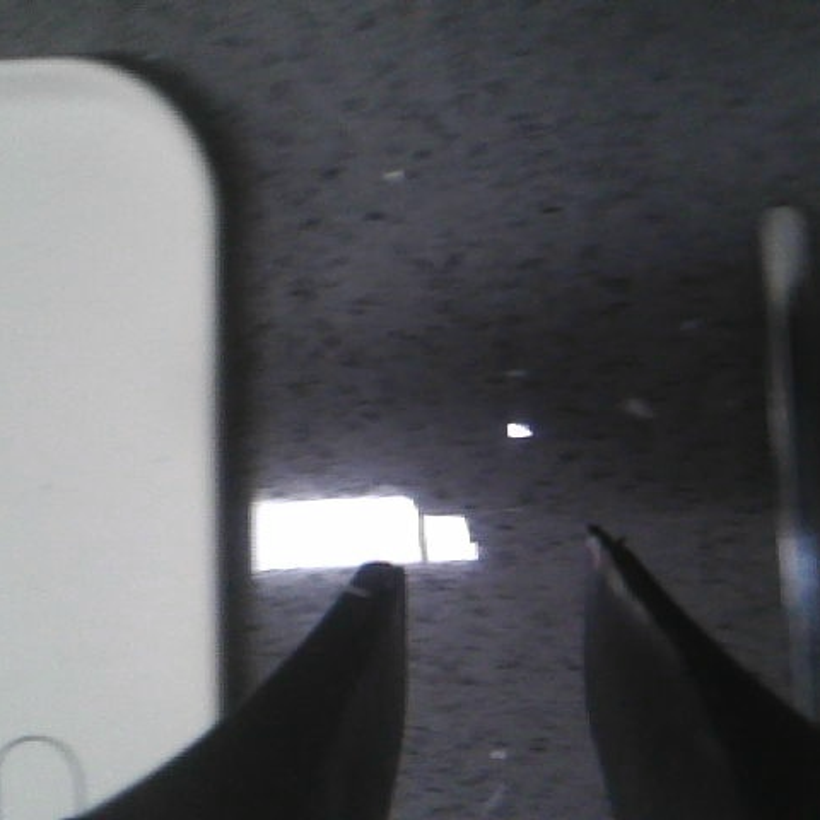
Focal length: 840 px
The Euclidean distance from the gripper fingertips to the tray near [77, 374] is 5 in.
